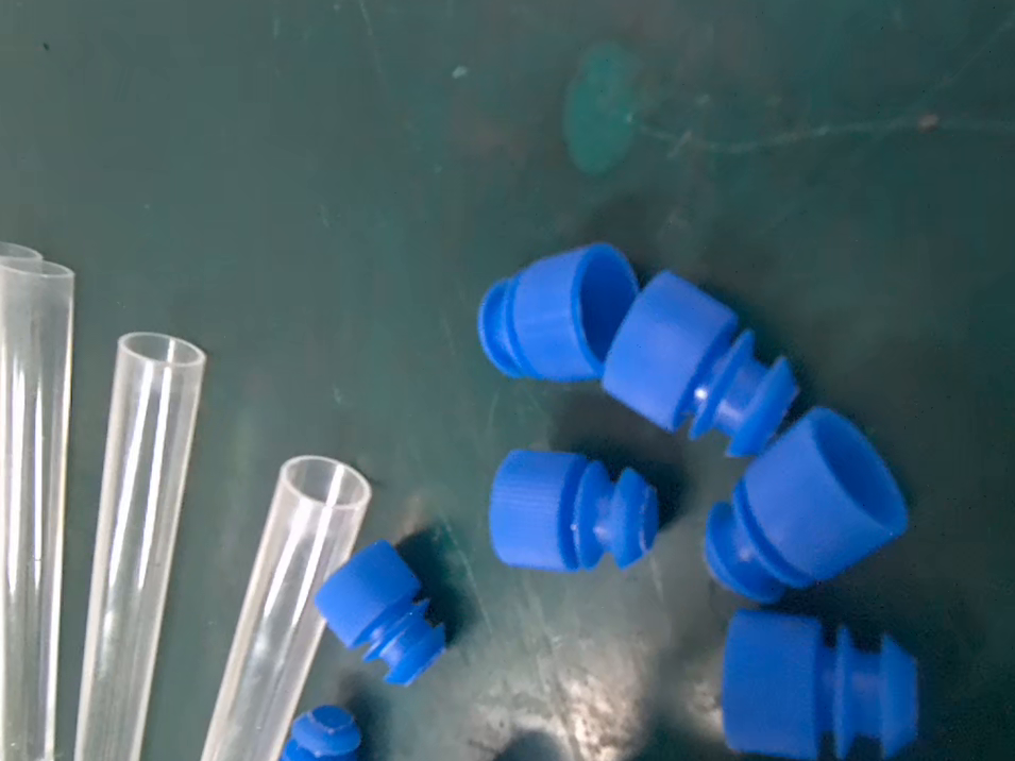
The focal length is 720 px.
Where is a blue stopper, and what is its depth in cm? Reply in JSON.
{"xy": [816, 504], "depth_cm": 7.7}
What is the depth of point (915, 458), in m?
0.085
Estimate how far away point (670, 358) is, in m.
0.084
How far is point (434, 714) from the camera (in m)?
0.132
